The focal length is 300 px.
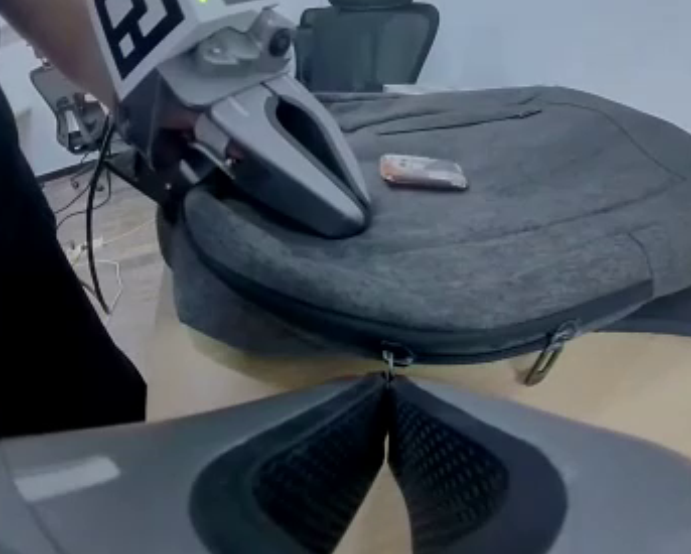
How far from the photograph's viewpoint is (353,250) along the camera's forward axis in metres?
0.16

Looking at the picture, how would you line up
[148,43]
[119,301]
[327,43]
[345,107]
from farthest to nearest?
[119,301] > [327,43] > [345,107] > [148,43]

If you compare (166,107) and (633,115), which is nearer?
(166,107)

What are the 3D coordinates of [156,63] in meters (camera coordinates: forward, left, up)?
(0.107, 0.089, 0.091)

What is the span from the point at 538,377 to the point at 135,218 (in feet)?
6.80

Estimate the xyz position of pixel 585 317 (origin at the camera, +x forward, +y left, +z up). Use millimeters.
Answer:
(107, -101, -21)

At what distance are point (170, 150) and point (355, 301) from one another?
0.14m

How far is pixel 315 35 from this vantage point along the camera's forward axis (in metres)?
1.03

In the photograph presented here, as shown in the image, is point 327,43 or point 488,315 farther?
point 327,43

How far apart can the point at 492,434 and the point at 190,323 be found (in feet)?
0.47

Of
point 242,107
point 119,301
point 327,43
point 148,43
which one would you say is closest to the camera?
point 148,43

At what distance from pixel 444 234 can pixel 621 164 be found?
17.3cm

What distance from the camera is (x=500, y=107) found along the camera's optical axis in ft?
0.94

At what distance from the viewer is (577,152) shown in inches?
7.78

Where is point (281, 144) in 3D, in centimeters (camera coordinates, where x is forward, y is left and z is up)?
(14.7, 3.5, 6.8)

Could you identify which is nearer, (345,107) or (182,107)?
(182,107)

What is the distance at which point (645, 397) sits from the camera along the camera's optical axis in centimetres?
10.6

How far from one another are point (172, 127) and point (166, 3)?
2.42 inches

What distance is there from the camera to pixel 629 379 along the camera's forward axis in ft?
0.38

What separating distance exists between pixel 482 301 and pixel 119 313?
162.1 cm

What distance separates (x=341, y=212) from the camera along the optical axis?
0.535ft

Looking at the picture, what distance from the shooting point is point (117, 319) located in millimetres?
1270

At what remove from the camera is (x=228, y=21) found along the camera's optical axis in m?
0.12
